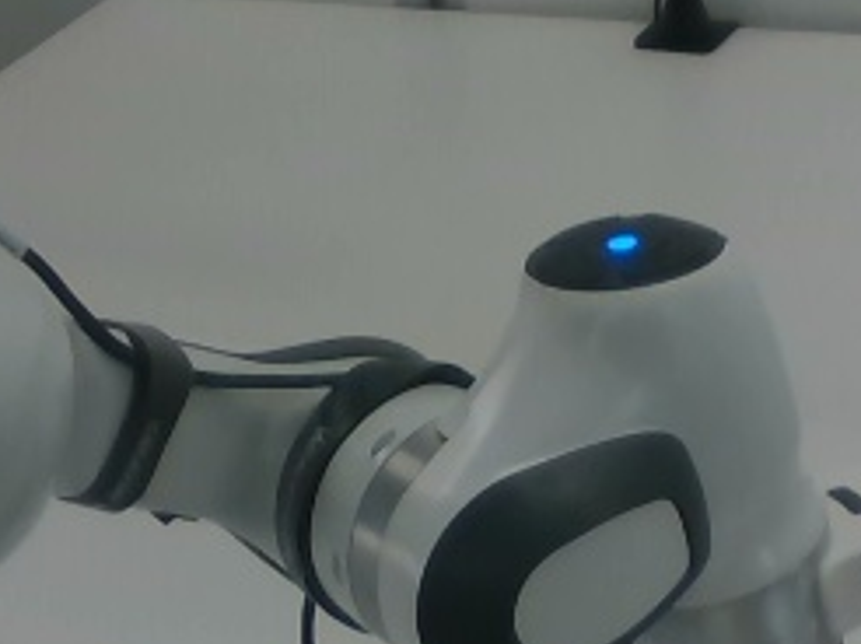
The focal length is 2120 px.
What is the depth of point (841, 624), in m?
0.788
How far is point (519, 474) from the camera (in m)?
0.696
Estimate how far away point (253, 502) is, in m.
0.778
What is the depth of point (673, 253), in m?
0.713
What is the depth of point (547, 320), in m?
0.714
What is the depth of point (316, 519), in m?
0.748
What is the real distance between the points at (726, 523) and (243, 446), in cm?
17.5
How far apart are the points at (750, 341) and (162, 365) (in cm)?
20.2
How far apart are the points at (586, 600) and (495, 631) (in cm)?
3.3
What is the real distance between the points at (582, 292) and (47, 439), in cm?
20.3
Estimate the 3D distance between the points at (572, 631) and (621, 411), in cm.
7.5
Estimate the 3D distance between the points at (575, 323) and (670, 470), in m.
0.059
